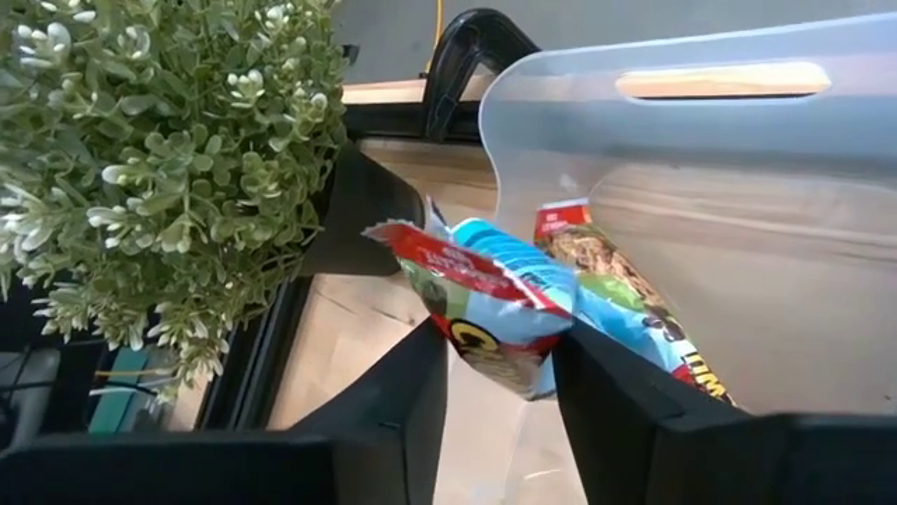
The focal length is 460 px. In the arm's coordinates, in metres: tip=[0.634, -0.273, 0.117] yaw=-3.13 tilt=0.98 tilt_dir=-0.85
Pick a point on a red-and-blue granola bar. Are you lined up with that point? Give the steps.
Red-and-blue granola bar: at (484, 296)
Going straight down, the gripper lands at: (662, 362)
Error right in the image ≈ 0.014 m (as if seen from straight overhead; perspective puts the point's pixel left of the landing spot)
Error up in the image ≈ 0.003 m
Image right, in the arm's axes = (cos(yaw), sin(yaw)) = (cos(-3.13), sin(-3.13)) = (-1.000, -0.012)
Image up, in the arm's axes = (-sin(yaw), cos(yaw)) = (0.012, -1.000)
Move = error right × image right + error up × image up = 0.014 × (-1.000, -0.012) + 0.003 × (0.012, -1.000) = (-0.014, -0.003) m
Goal = tip + move = (0.634, -0.273) + (-0.014, -0.003) = (0.620, -0.276) m
Length of the move = √((-0.014)² + (-0.003)²) = 0.014 m
Lined up (within 0.02 m)? 0.014 < 0.02, so yes
